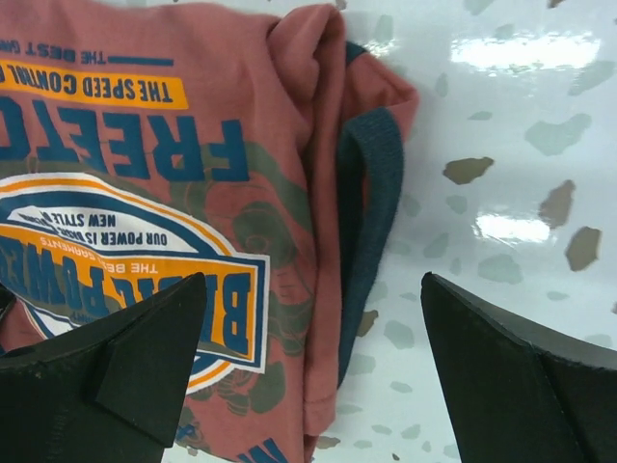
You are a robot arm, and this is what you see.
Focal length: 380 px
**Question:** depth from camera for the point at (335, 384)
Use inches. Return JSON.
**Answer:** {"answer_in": 7.6}

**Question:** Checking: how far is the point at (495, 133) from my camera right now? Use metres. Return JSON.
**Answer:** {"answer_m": 0.155}

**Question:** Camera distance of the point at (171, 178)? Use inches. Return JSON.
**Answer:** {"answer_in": 6.6}

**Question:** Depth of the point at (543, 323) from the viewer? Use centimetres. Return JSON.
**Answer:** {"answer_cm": 18.1}

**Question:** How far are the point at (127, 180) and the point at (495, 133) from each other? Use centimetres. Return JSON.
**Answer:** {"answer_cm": 16.0}

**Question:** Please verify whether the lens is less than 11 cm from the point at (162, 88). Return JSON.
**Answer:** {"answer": false}

